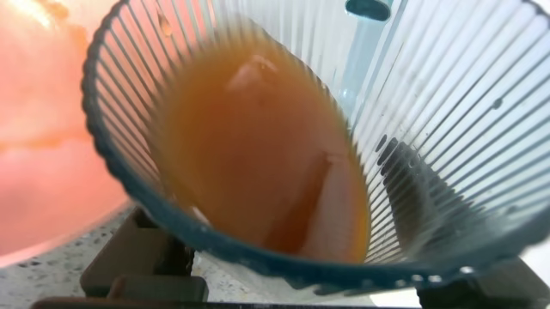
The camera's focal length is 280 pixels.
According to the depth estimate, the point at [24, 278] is 4.9 in from the camera.
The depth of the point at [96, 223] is 3.4 in.
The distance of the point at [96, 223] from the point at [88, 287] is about 1.1 in.
